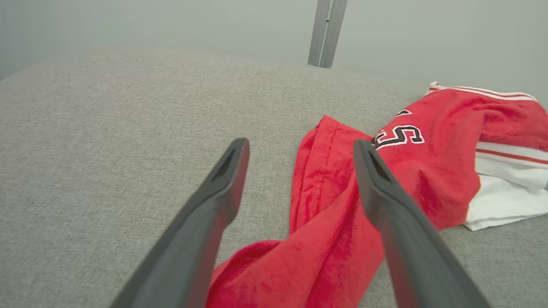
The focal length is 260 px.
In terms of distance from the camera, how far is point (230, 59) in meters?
0.419

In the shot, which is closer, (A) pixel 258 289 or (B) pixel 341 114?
(A) pixel 258 289

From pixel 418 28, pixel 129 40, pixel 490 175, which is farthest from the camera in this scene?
pixel 129 40

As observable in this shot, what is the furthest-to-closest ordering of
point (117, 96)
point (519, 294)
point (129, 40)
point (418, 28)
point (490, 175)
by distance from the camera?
1. point (129, 40)
2. point (418, 28)
3. point (117, 96)
4. point (490, 175)
5. point (519, 294)

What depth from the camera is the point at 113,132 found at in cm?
25.5

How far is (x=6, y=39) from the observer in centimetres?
74.9

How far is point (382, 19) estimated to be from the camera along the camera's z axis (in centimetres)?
65.7

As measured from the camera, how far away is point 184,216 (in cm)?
7.4

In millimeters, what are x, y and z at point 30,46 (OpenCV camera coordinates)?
(-720, -316, 762)

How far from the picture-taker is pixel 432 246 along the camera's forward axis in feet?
0.208

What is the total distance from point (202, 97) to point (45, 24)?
29.61 inches

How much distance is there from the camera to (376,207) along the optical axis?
0.268 ft

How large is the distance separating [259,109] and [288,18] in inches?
19.45

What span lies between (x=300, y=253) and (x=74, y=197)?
0.567 feet

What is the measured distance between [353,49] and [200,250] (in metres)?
0.771

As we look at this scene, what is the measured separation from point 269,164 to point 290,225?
62mm

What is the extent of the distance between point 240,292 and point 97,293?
9.1 cm

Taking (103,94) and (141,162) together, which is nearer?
(141,162)

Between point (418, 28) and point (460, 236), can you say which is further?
point (418, 28)

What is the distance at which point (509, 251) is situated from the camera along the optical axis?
0.191 m

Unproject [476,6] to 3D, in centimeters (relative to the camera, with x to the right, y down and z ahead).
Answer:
(54.3, -39.5, 61.5)

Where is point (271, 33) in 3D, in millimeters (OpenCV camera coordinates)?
(-7, -338, 707)

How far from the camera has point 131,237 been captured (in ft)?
0.607
